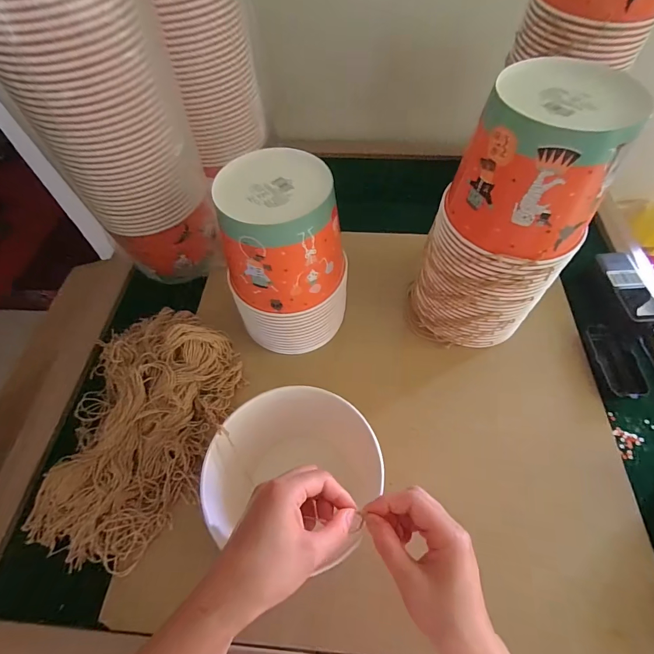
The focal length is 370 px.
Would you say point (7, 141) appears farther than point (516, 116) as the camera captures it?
Yes

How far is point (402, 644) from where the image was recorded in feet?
1.24

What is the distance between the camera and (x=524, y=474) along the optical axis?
0.45m

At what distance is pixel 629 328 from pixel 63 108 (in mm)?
764

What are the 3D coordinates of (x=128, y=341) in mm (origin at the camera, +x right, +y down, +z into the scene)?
(-273, 20, 504)

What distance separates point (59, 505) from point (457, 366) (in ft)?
1.71

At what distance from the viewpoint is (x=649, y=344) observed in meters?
0.54

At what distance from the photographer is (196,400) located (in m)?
0.48

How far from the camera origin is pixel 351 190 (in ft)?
2.10

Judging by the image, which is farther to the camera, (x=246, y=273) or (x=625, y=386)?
(x=625, y=386)

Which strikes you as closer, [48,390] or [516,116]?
[516,116]

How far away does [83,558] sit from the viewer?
42.0 centimetres

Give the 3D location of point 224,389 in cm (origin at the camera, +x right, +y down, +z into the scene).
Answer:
(-14.1, 8.6, 50.4)

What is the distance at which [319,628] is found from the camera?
15.07 inches

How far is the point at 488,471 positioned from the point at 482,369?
140mm

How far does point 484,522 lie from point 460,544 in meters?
0.18

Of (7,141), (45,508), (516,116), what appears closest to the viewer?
(516,116)

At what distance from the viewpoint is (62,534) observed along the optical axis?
423 millimetres

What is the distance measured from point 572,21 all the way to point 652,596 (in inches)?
26.41

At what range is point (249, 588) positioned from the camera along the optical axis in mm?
238

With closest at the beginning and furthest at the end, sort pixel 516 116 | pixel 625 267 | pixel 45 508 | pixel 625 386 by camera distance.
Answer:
1. pixel 516 116
2. pixel 45 508
3. pixel 625 386
4. pixel 625 267

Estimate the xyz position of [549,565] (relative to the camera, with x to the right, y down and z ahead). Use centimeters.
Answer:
(24.0, 25.8, 39.5)

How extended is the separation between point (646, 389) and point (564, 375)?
0.323ft
